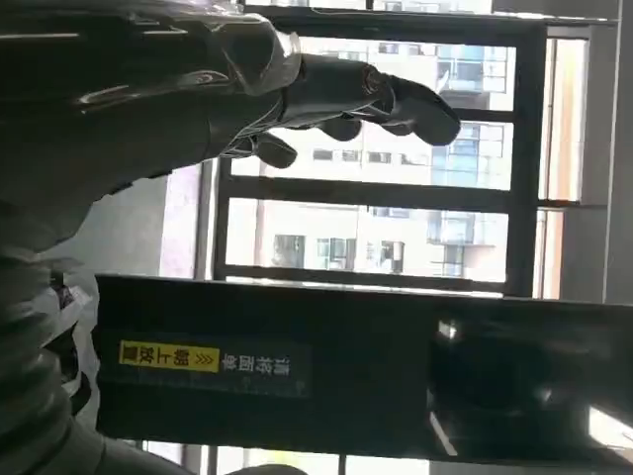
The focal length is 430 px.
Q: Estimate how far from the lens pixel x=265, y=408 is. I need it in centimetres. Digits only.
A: 40.0
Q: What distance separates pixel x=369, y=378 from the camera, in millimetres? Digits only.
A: 389
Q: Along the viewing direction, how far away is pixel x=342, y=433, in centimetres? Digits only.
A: 39.2
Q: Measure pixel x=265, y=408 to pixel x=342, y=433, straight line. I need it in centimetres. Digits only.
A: 7.5
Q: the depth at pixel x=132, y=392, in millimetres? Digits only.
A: 413
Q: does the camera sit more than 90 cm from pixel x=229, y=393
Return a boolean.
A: false
